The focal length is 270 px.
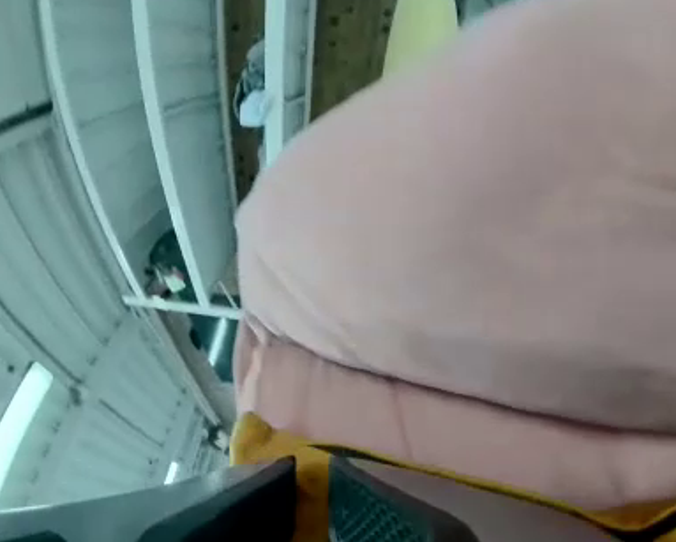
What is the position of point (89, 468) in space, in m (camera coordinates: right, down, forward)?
(-2.573, 1.887, 1.561)

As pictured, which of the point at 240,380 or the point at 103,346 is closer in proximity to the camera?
the point at 240,380

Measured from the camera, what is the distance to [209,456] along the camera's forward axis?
12.430ft

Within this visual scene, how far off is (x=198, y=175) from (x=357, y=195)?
4.269 ft

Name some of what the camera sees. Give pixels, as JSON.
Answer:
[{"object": "pink seat", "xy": [544, 240]}]

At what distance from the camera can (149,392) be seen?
279.0 cm

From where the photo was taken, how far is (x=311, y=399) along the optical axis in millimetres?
168

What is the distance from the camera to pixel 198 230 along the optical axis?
1.206 meters

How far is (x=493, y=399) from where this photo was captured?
12.0 centimetres

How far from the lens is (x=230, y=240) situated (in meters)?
1.666

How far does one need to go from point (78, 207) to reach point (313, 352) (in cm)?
272.8

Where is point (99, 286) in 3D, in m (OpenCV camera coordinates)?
(-2.273, 0.039, 2.025)

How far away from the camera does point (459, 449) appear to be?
0.406 ft

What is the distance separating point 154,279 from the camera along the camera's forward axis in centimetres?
145.7

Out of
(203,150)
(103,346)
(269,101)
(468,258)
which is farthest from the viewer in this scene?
(103,346)

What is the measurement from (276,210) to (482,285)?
0.419ft

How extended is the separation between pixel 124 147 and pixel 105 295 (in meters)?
1.778

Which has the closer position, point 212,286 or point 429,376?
point 429,376
